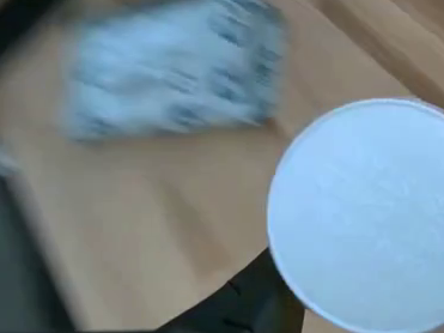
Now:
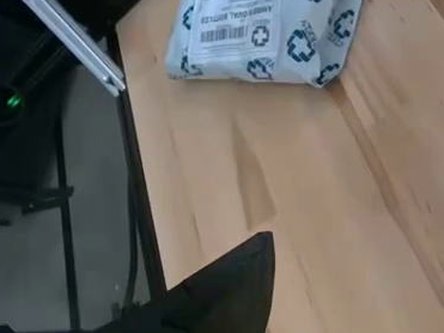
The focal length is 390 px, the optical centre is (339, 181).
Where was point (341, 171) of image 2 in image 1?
hidden
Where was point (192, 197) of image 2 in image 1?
[125, 266]
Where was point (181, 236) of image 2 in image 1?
[119, 313]
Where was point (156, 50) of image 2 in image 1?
[46, 116]
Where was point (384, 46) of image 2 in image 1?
[311, 78]
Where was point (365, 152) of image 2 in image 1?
hidden
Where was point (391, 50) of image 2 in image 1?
[319, 81]
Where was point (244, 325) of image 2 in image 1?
on the gripper
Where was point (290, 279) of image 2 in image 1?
hidden
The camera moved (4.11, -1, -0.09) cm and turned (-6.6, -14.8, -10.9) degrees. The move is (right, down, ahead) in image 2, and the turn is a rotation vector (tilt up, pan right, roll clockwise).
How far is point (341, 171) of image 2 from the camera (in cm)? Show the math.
Same point in image 1: hidden, so can't triangulate
Depth by eye: about 29.1 cm
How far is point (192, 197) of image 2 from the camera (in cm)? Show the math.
Same point in image 1: (125, 266)
Lens distortion: small
With the camera's turn undone = (125, 266) rotated by (6.6, 14.8, 10.9) degrees = (237, 186)
Disparity in x = 237 - 192 = 45 px
Pixels from centre = 237 - 339 = -102 px
Depth = (focal length * move right - pixels from centre * move ahead) / disparity = (390 * 4.11 - (-102) * (-0.09)) / 45 = (1602.9 - 9.18) / 45 = 1593.72 / 45 = 35.4 cm
